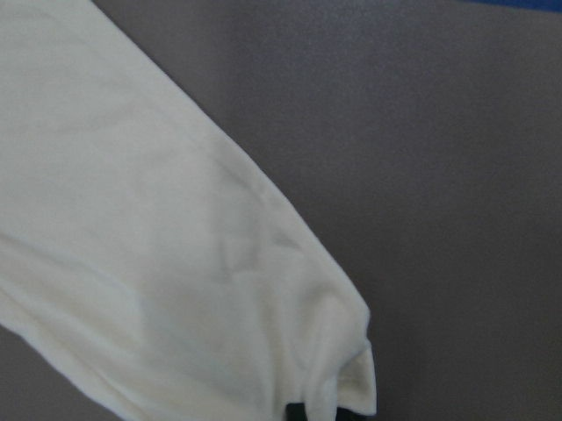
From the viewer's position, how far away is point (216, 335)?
157 mm

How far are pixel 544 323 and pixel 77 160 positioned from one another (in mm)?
192

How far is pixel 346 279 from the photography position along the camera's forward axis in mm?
153

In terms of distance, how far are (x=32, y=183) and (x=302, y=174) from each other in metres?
0.108

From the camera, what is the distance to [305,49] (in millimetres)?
157

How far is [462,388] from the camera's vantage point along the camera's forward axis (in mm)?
155

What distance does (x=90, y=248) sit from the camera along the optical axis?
161 millimetres

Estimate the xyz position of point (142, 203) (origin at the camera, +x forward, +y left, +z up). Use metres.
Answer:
(0.161, 0.055, 0.002)

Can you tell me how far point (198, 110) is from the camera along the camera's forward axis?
0.159m

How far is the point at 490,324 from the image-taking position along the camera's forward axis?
6.09 inches

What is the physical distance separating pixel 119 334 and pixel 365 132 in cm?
12.5

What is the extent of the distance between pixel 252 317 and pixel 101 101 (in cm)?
10.4

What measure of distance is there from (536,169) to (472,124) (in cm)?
2.9

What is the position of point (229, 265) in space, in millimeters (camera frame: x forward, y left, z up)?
(158, 20, -22)

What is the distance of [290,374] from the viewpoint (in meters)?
0.153

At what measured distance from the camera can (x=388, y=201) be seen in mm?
156

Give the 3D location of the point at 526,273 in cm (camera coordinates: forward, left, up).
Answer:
(15.4, -9.3, -2.4)

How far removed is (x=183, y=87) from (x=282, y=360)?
11.3cm
